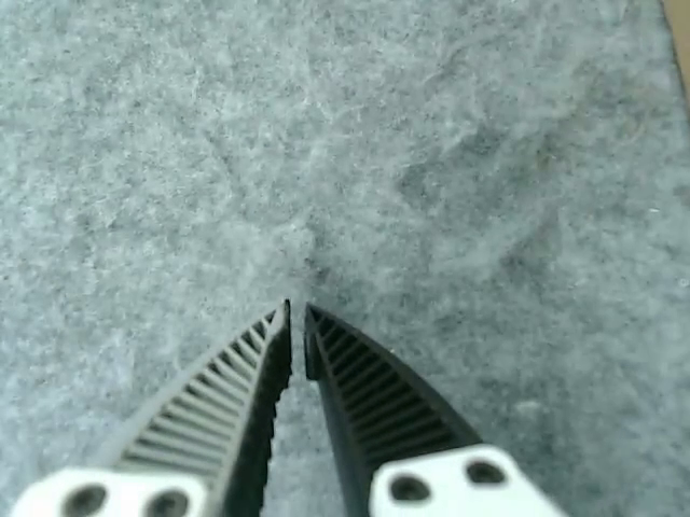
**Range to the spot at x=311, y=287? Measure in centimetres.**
I'd say 15.9 centimetres.

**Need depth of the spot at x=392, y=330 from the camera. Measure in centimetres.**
Close to 15.4 centimetres.

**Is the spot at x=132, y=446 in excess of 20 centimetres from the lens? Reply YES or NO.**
NO

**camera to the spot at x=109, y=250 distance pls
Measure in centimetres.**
The camera is 16.6 centimetres from the spot at x=109, y=250.

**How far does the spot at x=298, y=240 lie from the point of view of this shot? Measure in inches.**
Somewhere near 6.3 inches.

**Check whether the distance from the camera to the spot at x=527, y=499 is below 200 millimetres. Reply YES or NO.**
YES

